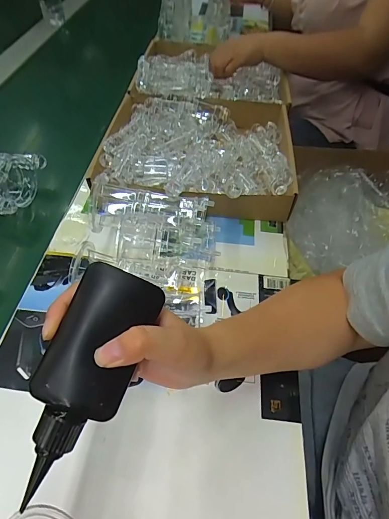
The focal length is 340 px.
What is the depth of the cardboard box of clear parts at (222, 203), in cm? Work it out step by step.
Opposite edges: (90, 167), (298, 187)
Physical size ≈ 35.9 cm
Size in the image = √((298 − 90)² + (187 − 167)²) = 209 px
Depth = focal length × physical size / size in the image = 340 × 35.9 / 209 = 58.4 cm
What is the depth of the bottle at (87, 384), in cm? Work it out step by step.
Opposite edges: (136, 276), (19, 510)
Physical size ≈ 16.0 cm
Size in the image = √((136 − 19)² + (510 − 276)²) = 262 px
Depth = focal length × physical size / size in the image = 340 × 16.0 / 262 = 20.8 cm
